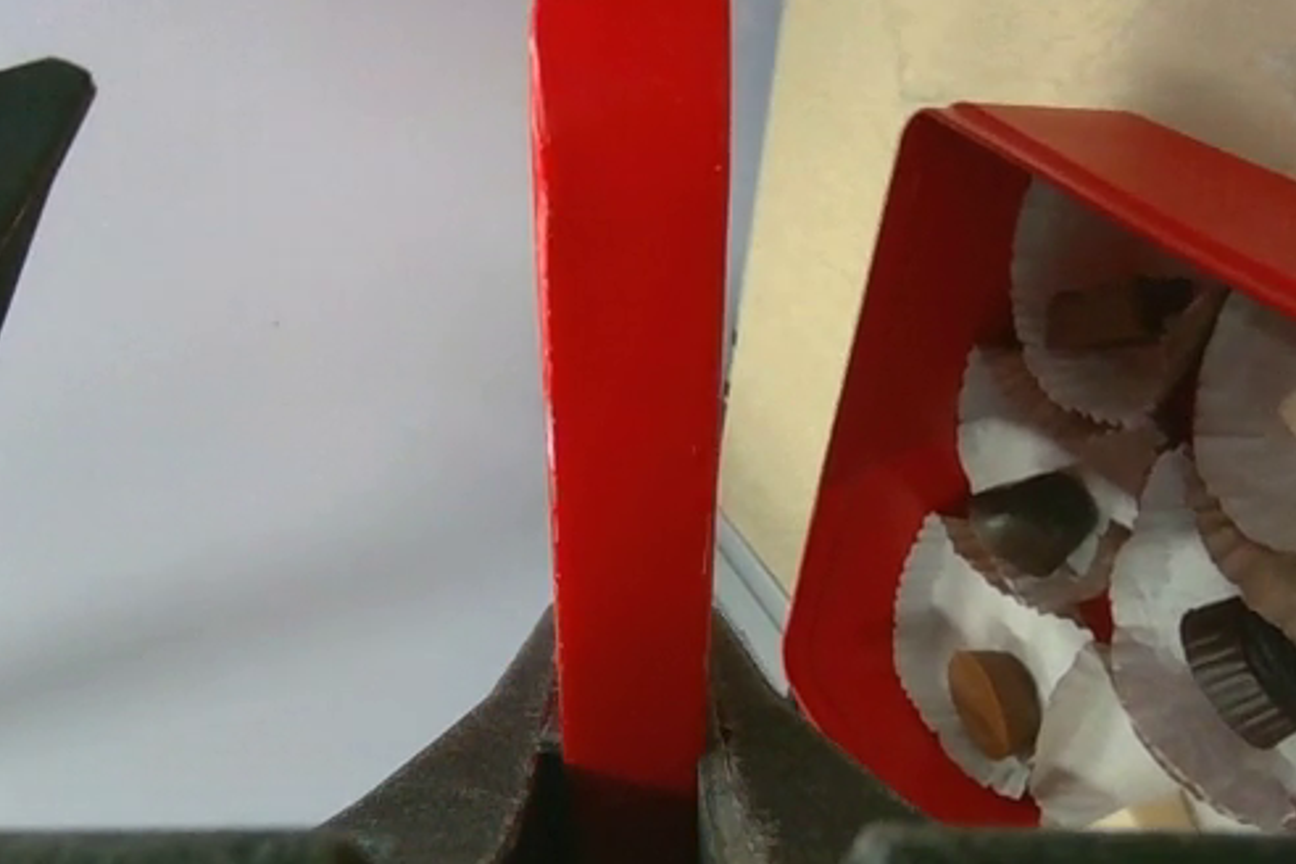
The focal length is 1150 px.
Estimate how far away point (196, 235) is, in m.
0.527
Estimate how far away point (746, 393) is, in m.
0.568
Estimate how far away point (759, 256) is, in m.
0.539
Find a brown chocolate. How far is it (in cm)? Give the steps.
Location: (1112, 317)
Opposite edges: (1047, 321), (1186, 307)
Span in the image = √((1186 - 1047)² + (321 - 307)²) = 140 px
Actual span ≈ 3.8 cm
Distance from the camera = focal length · actual span / span in the image = 1150 · 3.8 / 140 = 31.2 cm
